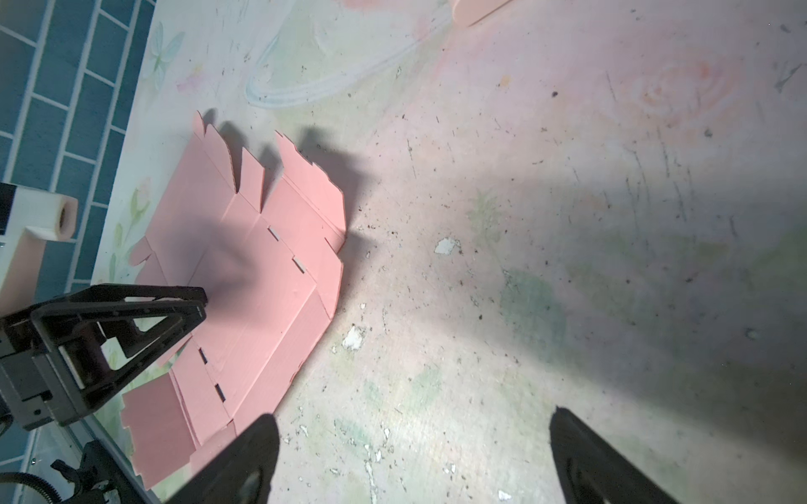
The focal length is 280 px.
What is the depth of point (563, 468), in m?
0.086
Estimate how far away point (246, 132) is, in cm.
30.5
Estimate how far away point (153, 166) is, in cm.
39.6
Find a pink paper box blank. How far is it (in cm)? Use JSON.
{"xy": [253, 250], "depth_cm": 27.5}
